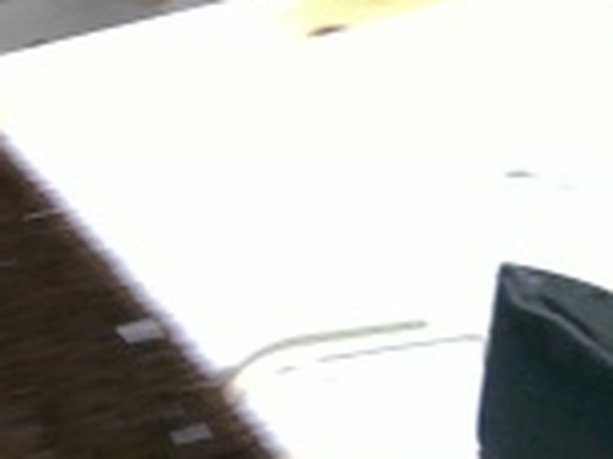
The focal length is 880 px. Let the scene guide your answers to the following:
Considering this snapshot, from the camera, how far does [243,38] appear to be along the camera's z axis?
0.625m

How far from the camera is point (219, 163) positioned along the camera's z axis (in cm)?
47.4

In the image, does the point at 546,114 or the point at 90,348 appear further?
the point at 546,114

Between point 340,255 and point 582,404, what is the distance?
1.147ft

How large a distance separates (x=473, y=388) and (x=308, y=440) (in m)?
0.083

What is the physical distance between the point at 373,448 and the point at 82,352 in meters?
0.149

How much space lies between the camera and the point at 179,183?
0.454 metres

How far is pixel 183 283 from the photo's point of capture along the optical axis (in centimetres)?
39.8

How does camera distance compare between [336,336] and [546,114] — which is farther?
[546,114]

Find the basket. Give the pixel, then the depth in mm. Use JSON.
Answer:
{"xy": [2, 295], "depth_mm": 284}

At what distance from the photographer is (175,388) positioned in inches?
8.19

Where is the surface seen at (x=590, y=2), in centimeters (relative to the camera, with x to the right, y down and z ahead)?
(20.8, -17.2, 74.1)

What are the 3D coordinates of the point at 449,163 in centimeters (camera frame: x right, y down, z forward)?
(7.6, -3.7, 52.6)

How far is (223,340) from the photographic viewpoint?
14.90 inches

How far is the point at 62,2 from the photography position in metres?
1.809

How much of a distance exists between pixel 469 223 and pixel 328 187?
0.074 meters

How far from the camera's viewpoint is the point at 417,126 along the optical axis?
1.792ft
